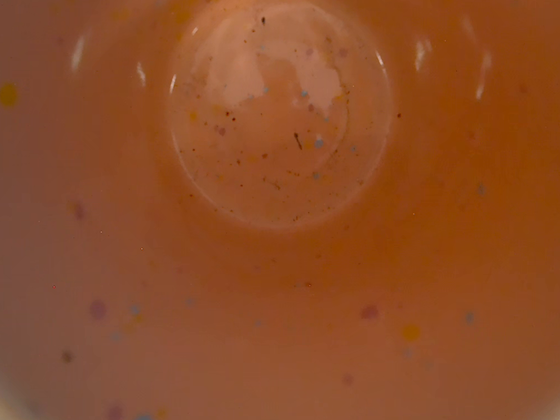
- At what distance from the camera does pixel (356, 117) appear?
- 4.8 inches.
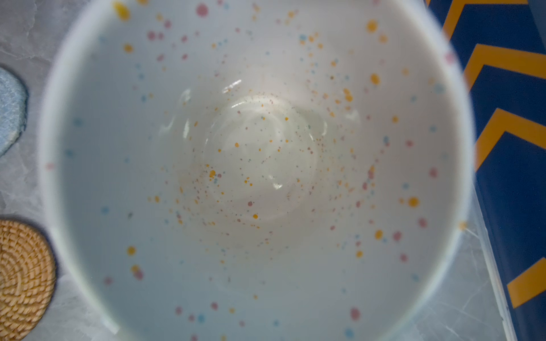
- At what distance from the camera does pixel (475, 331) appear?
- 7.8 inches.
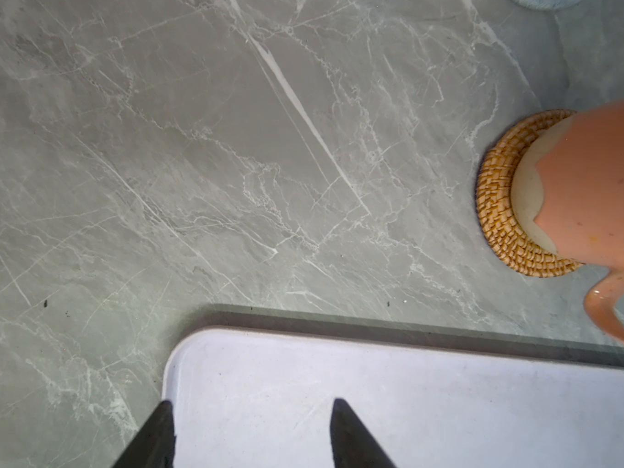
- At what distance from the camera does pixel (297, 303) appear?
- 8.5 inches.
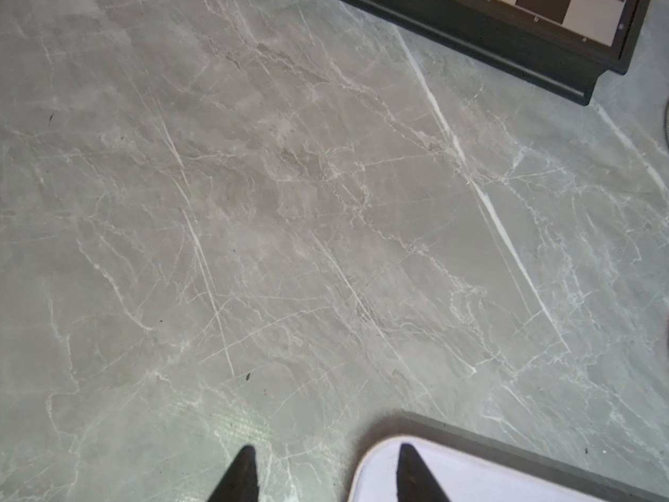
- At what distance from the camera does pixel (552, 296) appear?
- 10.2 inches.
